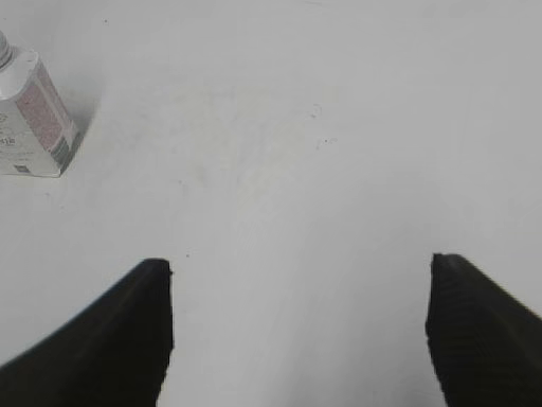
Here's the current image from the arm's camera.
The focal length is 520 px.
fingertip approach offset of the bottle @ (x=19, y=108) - 0.271 metres
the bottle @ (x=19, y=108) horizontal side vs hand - left
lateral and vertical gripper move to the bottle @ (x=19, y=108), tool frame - left 0.198 metres, down 0.032 metres
